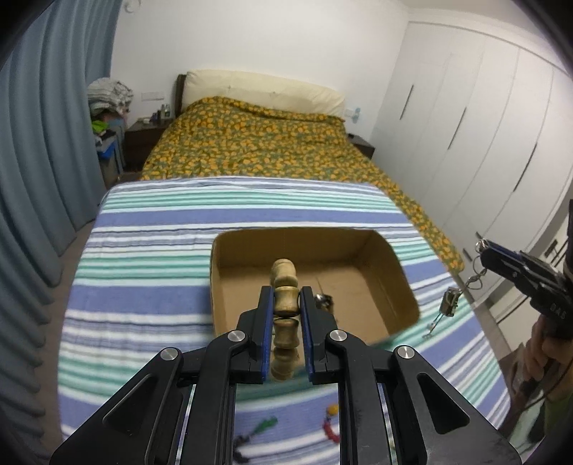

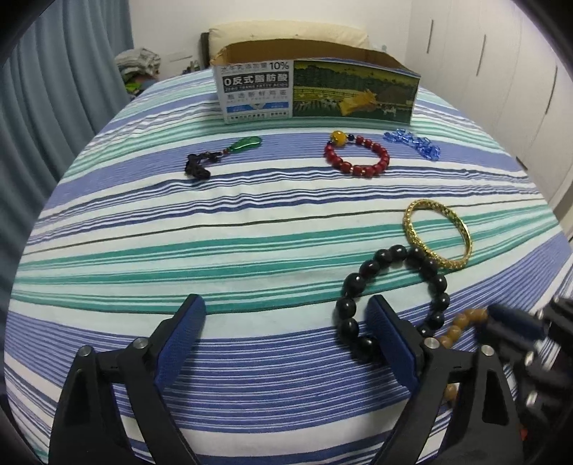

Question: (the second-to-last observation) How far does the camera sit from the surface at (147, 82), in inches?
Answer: ~57.0 inches

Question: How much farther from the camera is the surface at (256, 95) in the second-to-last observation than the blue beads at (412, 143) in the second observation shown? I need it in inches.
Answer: 60.0 inches

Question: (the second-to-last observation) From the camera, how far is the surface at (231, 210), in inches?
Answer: ~19.3 inches

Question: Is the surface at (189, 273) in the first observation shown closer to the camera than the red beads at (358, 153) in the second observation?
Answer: No

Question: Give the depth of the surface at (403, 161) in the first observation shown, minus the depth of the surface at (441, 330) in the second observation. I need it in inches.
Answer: 79.7 inches

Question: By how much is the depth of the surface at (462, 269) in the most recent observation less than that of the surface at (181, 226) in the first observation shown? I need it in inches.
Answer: 11.7 inches

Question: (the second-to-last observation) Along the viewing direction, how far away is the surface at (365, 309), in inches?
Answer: ~14.4 inches

